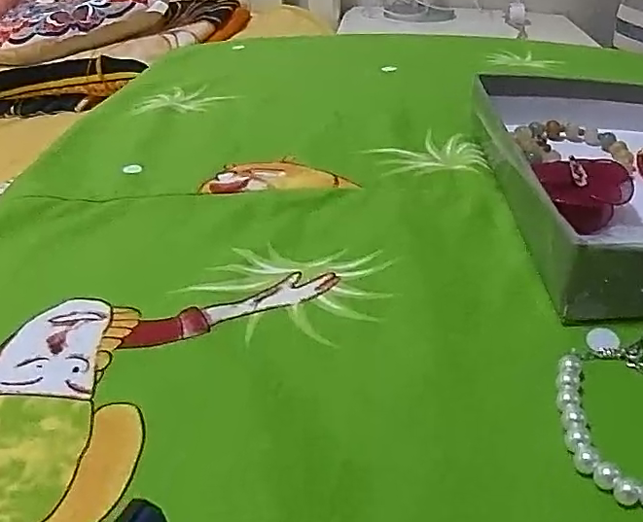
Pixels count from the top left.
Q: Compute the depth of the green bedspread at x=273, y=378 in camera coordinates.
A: The green bedspread at x=273, y=378 has a depth from the camera of 185 mm.
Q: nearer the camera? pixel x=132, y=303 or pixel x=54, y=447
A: Of pixel x=132, y=303 and pixel x=54, y=447, the lower depth value goes to pixel x=54, y=447.
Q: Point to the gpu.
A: No gpu in view, so I can't say.
